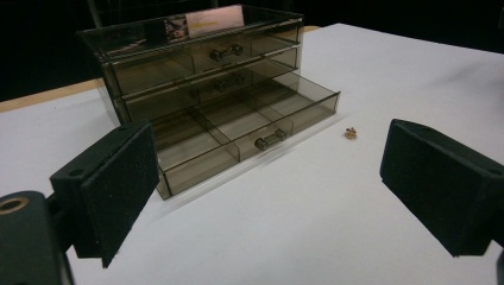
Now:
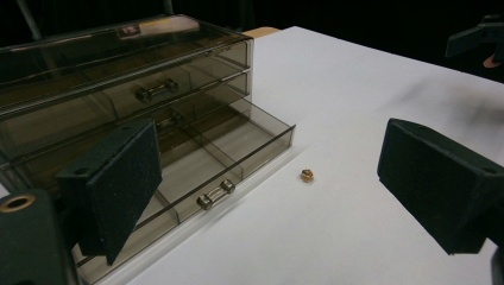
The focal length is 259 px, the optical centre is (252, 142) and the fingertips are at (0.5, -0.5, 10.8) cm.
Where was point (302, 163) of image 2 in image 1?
[346, 125]
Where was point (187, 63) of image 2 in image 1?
[250, 32]
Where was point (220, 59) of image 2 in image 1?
[274, 39]
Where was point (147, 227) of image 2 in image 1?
[215, 161]
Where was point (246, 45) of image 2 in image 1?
[298, 26]
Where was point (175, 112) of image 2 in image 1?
[237, 74]
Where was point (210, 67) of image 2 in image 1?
[266, 41]
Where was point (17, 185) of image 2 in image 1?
[126, 116]
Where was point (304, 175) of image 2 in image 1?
[348, 132]
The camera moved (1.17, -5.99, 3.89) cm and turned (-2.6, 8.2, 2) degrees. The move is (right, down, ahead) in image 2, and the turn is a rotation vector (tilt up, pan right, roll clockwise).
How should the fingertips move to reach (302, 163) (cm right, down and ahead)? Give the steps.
In image 1: (346, 125)
Lens distortion: small
Corrected for the turn = (346, 125) rotated by (2.6, -8.2, -2) degrees = (305, 112)
Parallax in y = 112 − 163 = -51 px
Pixels from centre = 112 − 142 = -30 px
Depth = (focal length × move down − pixels from centre × move ahead) ÷ parallax = (259 × (-5.99) − (-30) × 3.89) ÷ (-51) = (-1551.41 − (-116.7)) ÷ (-51) = -1434.71 ÷ (-51) = 28.1 cm
Right of the camera = (x − centre x) × depth ÷ focal length = (302 − 252) × 28.1 ÷ 259 = 5.4 cm
Down from the camera = (y − centre y) × depth ÷ focal length = (163 − 142) × 28.1 ÷ 259 = 2.3 cm
From the fingertips = (right, down, depth) − fingertips = (5.4, 2.3, 28.1) − (0.5, -0.5, 10.8) = (4.9, 2.8, 17.3) cm
Between the fingers? no
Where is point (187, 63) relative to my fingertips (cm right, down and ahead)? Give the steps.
In image 1: (250, 32)
Lens distortion: small
Corrected for the turn = (250, 32) rotated by (2.6, -8.2, -2) degrees = (208, 17)
Parallax in y = 17 − 63 = -46 px
Pixels from centre = 17 − 142 = -125 px
Depth = (focal length × move down − pixels from centre × move ahead) ÷ parallax = (259 × (-5.99) − (-125) × 3.89) ÷ (-46) = (-1551.41 − (-486.25)) ÷ (-46) = -1065.16 ÷ (-46) = 23.2 cm
Right of the camera = (x − centre x) × depth ÷ focal length = (187 − 252) × 23.2 ÷ 259 = -5.8 cm
Down from the camera = (y − centre y) × depth ÷ focal length = (63 − 142) × 23.2 ÷ 259 = -7.1 cm
From the fingertips = (right, down, depth) − fingertips = (-5.8, -7.1, 23.2) − (0.5, -0.5, 10.8) = (-6.3, -6.6, 12.4) cm
Between the fingers? no
